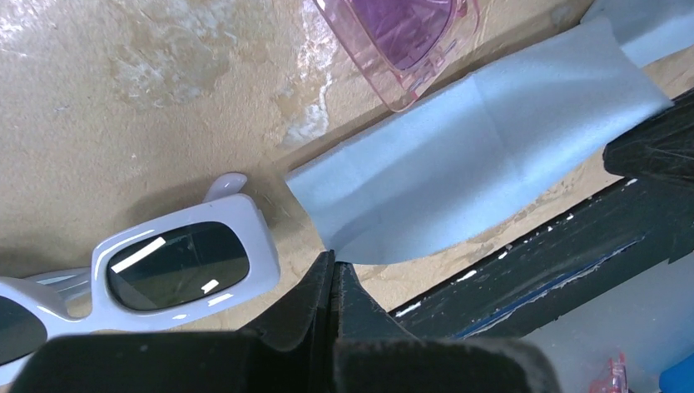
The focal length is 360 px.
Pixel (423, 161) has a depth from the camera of 144 mm.
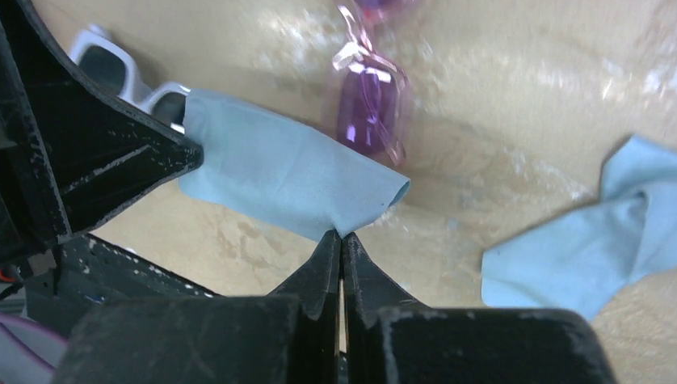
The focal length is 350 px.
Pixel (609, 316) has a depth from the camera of 194 mm.
